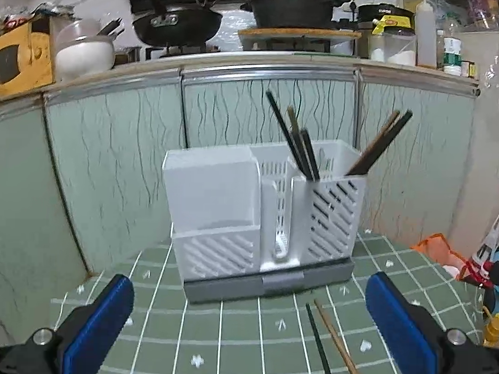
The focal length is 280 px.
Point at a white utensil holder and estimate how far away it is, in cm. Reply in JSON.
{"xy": [305, 223], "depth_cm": 33.6}
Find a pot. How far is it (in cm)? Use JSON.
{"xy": [276, 8], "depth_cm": 76.7}
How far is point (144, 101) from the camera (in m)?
0.669
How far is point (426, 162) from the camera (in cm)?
72.2
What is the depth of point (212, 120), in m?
0.697
